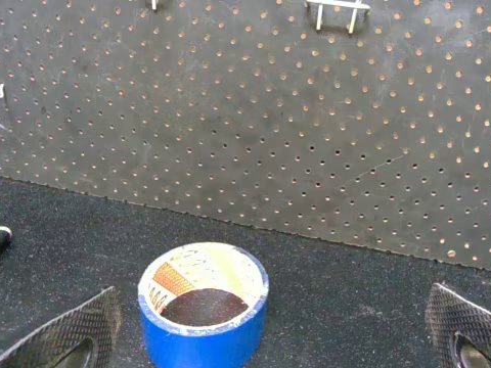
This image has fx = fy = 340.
Camera depth of the blue tape roll relative to the pegboard near (400, 137): closer.
To line up with the gripper, the blue tape roll should be shifted sideways, as seen in the image, to the right.
Moving the pegboard near (400, 137) over to the blue tape roll requires a horizontal shift in the frame to the left.
Vertical direction in the photo, the pegboard near (400, 137) to the blue tape roll: down.
